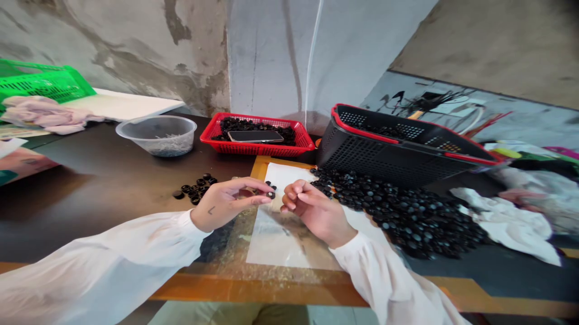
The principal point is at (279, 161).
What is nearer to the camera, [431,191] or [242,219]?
[242,219]

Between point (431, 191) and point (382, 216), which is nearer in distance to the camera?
point (382, 216)

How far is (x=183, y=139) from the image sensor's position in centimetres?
38.0

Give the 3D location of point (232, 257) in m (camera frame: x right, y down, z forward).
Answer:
(-0.071, 0.193, 0.216)

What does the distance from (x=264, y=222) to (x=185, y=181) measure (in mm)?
203

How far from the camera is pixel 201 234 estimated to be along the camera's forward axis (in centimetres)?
19.0

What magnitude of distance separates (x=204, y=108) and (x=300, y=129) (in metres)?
0.498

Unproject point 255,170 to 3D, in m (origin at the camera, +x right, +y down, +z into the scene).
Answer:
(-0.062, 0.032, 0.381)

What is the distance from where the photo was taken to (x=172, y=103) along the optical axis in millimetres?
618

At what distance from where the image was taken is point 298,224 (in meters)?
0.275

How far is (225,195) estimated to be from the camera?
20.0 centimetres

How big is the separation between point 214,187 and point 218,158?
0.243 meters

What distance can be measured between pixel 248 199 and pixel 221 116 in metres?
0.420

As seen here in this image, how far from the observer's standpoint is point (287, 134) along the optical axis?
52.2 cm

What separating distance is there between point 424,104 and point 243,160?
824 mm

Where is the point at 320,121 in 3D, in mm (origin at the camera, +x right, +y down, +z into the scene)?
(172, -219, 578)

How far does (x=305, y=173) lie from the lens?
402mm

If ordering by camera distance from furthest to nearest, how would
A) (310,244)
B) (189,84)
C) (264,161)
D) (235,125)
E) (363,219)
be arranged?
(189,84)
(235,125)
(264,161)
(363,219)
(310,244)

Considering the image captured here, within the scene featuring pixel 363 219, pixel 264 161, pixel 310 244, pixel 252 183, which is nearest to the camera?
pixel 252 183

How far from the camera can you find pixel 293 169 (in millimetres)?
403

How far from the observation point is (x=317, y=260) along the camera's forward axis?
0.233m

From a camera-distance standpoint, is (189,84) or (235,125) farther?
(189,84)

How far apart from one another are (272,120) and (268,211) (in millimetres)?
420
